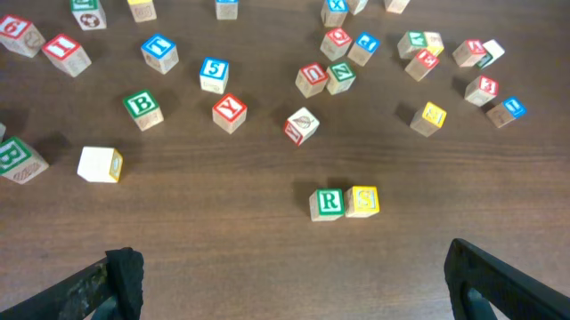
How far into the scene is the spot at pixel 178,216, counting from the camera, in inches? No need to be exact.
Approximately 12 inches.
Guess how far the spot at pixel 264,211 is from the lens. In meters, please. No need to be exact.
Estimated at 0.34 meters.
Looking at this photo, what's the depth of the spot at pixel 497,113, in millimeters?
Its depth is about 444 millimeters.
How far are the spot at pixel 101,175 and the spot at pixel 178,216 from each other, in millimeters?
Best guess: 87 millimeters.
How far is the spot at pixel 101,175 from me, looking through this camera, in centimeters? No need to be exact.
Roughly 29 centimeters from the viewpoint.
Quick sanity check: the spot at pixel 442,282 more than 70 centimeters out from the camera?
no
